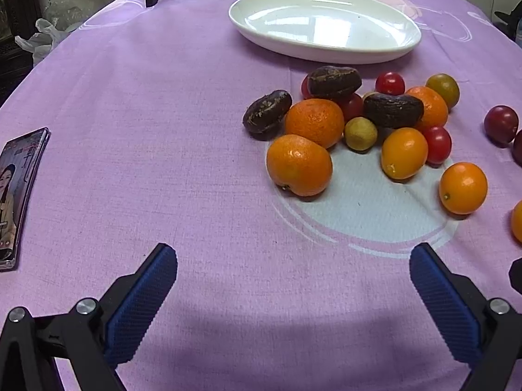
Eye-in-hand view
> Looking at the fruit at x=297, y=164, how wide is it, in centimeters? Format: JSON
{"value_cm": 4.3}
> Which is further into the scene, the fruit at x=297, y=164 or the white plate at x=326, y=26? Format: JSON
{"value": "white plate"}
